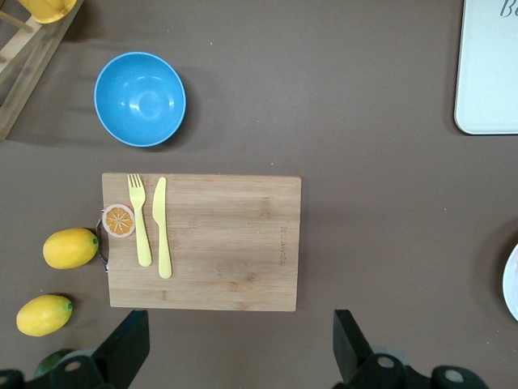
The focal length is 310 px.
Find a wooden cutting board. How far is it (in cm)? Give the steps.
Position in the image: (235, 224)
Edges: (108, 239), (298, 244)
Apparent span = sqrt((298 - 108)^2 + (244 - 239)^2) = 190 px
Actual span: about 32.7 cm
Depth = focal length * actual span / apparent span = 310 * 32.7 / 190 = 53.4 cm
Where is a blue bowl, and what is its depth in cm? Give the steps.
Position in the image: (139, 93)
Edges: (140, 52), (140, 146)
Apparent span = 146 - 52 = 94 px
Actual span: about 13.7 cm
Depth = focal length * actual span / apparent span = 310 * 13.7 / 94 = 45.2 cm
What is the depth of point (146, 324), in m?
0.150
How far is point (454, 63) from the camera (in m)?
0.501
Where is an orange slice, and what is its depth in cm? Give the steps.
Position in the image: (117, 215)
Edges: (118, 203), (118, 237)
Apparent span = 237 - 203 = 34 px
Actual span: about 5.8 cm
Depth = focal length * actual span / apparent span = 310 * 5.8 / 34 = 52.9 cm
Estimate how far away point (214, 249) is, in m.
0.542
